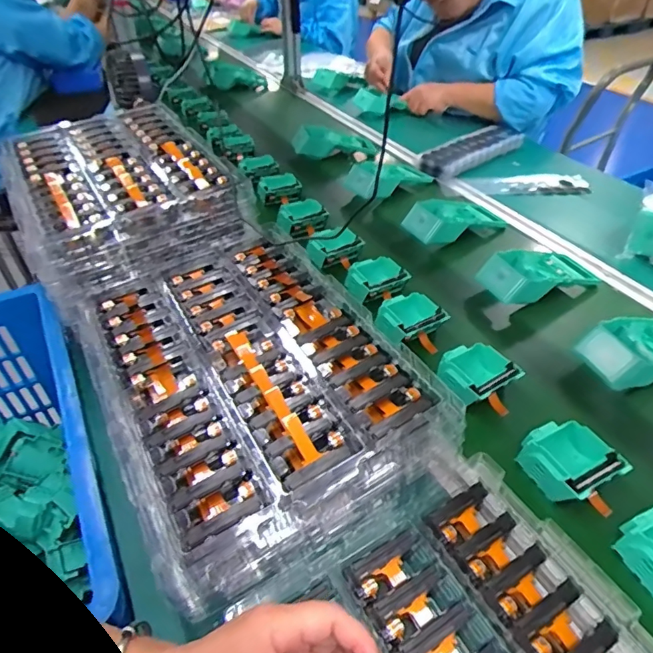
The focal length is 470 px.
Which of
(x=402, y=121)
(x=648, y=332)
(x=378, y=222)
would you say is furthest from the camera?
(x=402, y=121)

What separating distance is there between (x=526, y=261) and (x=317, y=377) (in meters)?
0.46

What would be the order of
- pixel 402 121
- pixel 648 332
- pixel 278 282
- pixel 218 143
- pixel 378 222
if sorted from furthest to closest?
1. pixel 402 121
2. pixel 218 143
3. pixel 378 222
4. pixel 648 332
5. pixel 278 282

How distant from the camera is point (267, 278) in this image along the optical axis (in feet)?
1.87

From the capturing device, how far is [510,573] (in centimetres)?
38.3

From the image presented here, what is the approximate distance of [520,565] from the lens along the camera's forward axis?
387mm

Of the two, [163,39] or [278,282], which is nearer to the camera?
[278,282]

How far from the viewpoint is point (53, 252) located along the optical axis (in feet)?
1.76

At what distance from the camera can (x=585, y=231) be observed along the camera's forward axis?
0.95m

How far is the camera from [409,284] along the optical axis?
2.377 ft

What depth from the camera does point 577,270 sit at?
749 mm

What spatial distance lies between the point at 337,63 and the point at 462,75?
54.7 cm

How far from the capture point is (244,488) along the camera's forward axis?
371 mm

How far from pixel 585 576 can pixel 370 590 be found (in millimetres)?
175

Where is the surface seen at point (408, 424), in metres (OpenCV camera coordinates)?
(0.071, 0.085, 0.410)

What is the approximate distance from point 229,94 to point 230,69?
134mm

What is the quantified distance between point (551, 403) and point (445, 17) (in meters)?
1.07

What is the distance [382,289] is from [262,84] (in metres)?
1.10

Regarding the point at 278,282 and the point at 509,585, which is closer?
the point at 509,585

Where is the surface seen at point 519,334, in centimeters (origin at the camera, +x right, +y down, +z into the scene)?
(27.1, 1.2, 66.7)

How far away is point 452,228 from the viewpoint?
0.79 metres

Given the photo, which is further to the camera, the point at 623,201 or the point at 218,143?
the point at 218,143

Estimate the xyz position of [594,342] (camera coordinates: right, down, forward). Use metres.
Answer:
(0.330, 0.020, 0.583)
